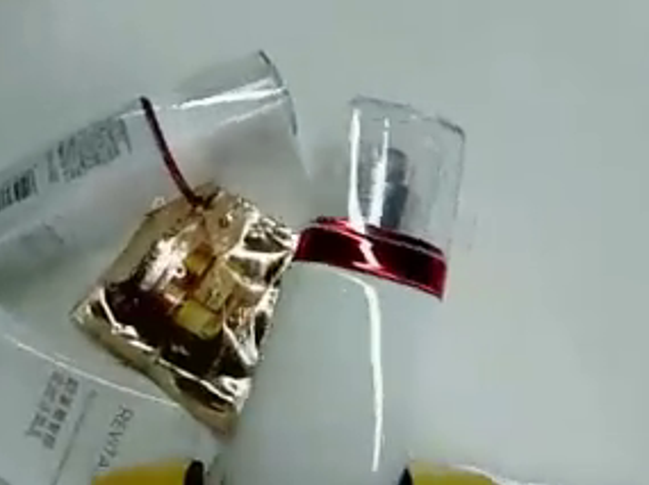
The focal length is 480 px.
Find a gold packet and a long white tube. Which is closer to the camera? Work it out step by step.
Gold packet: at (181, 294), depth ≈ 14.0 cm
Long white tube: at (3, 379), depth ≈ 11.7 cm
Comparison: 11.7 < 14.0
Answer: long white tube
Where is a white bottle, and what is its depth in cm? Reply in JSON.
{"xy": [315, 379], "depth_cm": 9.6}
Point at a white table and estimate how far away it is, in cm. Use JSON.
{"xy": [606, 48], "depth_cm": 17.0}
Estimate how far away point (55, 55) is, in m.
0.179
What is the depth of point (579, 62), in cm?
16.7
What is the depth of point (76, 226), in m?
0.140
